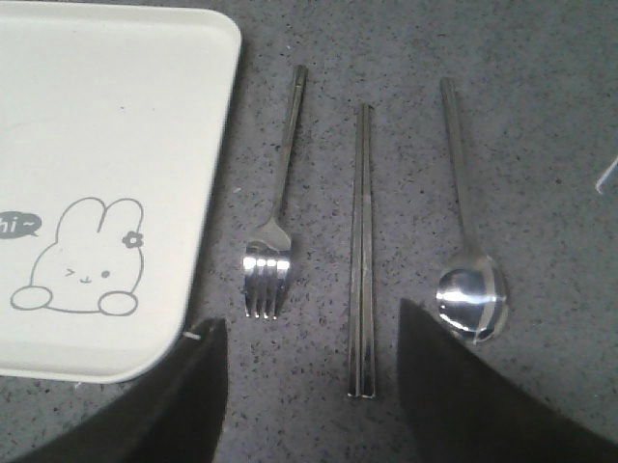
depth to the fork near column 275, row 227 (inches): 10.7
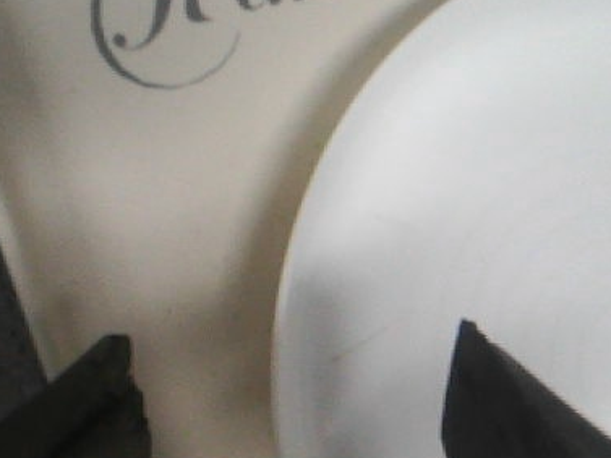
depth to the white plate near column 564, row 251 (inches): 7.1
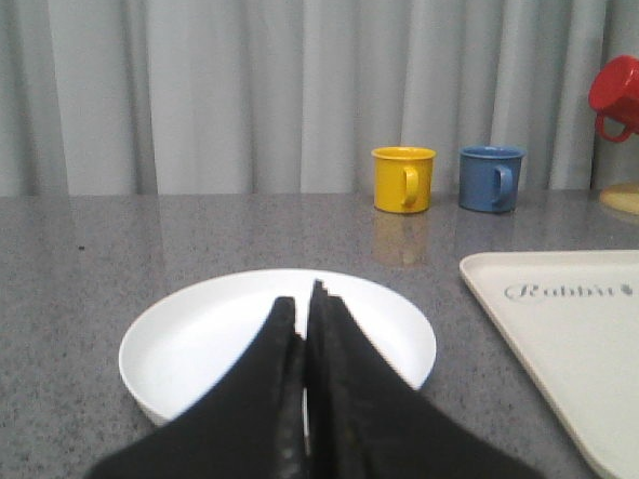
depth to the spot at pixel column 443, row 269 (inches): 18.5
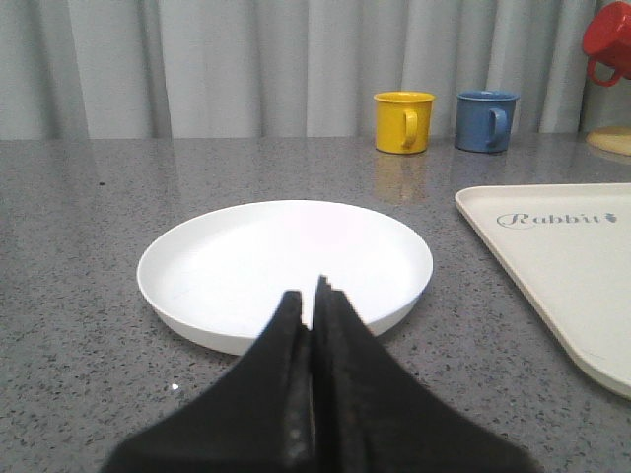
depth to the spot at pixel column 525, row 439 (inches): 7.8
